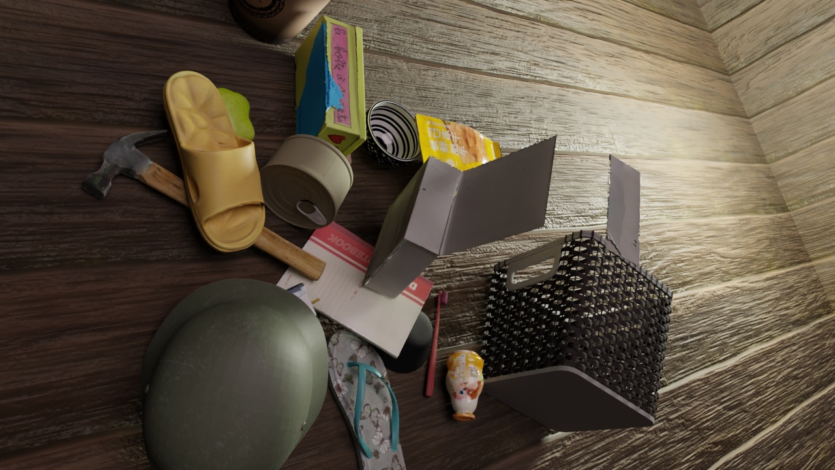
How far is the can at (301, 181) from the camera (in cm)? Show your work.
Edge pixels: (325, 140), (283, 220)
Actual size ≈ 13.5 cm
Size in pixels = √((325 - 283)² + (220 - 140)²) = 90 px
Focal length ≈ 600 px
Distance from the camera = focal length · actual size / size in pixels = 600 · 13.5 / 90 = 90.0 cm
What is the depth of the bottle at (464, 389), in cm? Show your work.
Edge pixels: (464, 350), (464, 420)
Actual size ≈ 11.6 cm
Size in pixels = 420 - 350 = 70 px
Distance from the camera = focal length · actual size / size in pixels = 600 · 11.6 / 70 = 99.4 cm
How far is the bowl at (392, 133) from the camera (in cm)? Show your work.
Edge pixels: (392, 101), (392, 166)
Actual size ≈ 11.7 cm
Size in pixels = 166 - 101 = 65 px
Distance from the camera = focal length · actual size / size in pixels = 600 · 11.7 / 65 = 108.0 cm
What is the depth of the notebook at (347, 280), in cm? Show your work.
Edge pixels: (302, 248), (416, 318)
Actual size ≈ 20.8 cm
Size in pixels = √((416 - 302)² + (318 - 248)²) = 134 px
Distance from the camera = focal length · actual size / size in pixels = 600 · 20.8 / 134 = 93.1 cm
